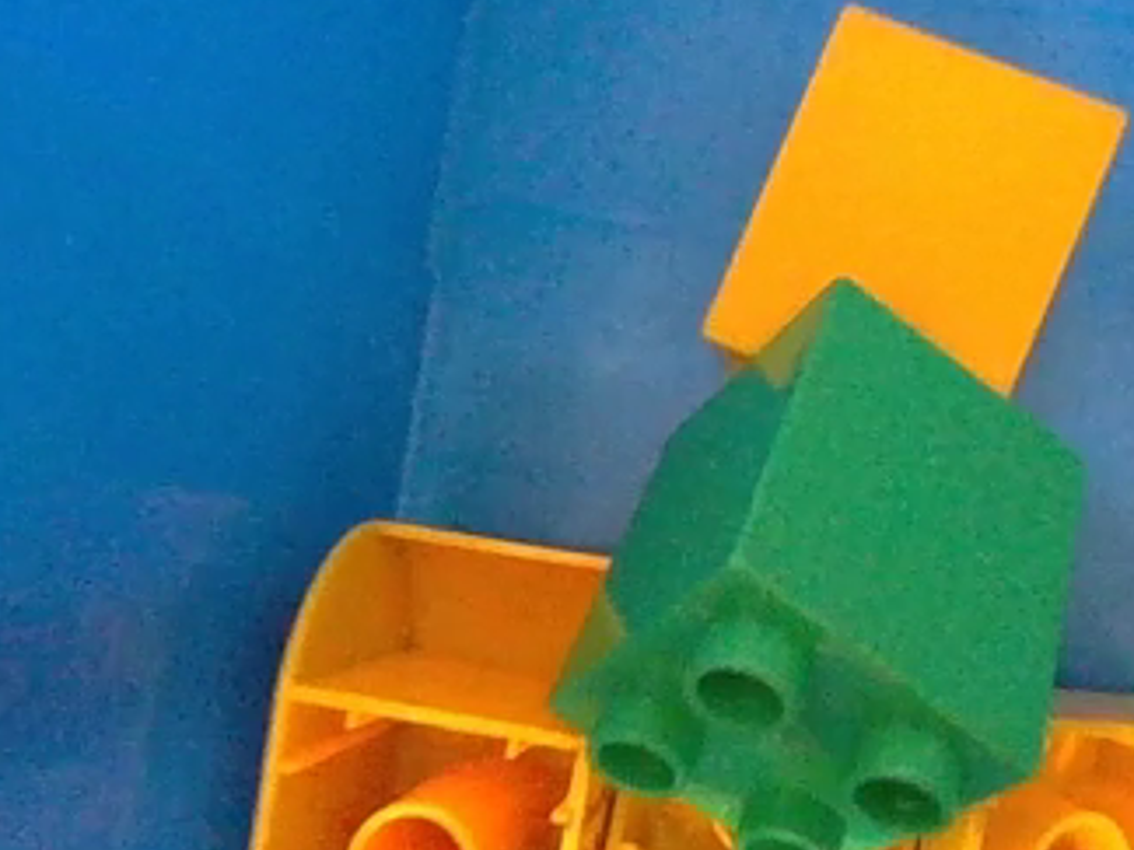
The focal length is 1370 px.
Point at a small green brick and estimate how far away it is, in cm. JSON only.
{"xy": [824, 624], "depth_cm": 10.3}
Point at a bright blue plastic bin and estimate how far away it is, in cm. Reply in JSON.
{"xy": [194, 43], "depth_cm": 11.5}
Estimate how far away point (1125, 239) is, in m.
0.169
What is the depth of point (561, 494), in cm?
17.4
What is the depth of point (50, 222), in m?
0.099
